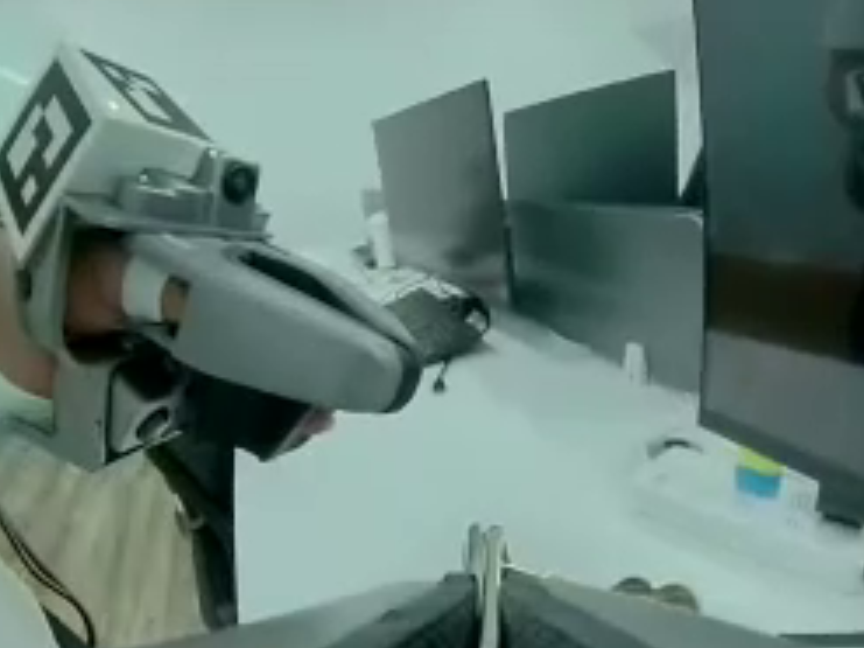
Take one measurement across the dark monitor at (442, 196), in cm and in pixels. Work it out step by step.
Physical size: about 36.2 cm
Edge pixels: (431, 98), (453, 282)
Size in pixels = sqrt((453 - 431)^2 + (282 - 98)^2) = 185 px
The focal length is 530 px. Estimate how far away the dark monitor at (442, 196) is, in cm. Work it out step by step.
Distance from the camera = focal length * physical size / size in pixels = 530 * 36.2 / 185 = 103.7 cm
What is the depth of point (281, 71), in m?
2.82
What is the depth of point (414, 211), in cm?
117.9
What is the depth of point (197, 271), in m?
0.16
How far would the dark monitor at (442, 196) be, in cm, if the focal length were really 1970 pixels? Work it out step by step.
Distance from the camera = focal length * physical size / size in pixels = 1970 * 36.2 / 185 = 385.5 cm
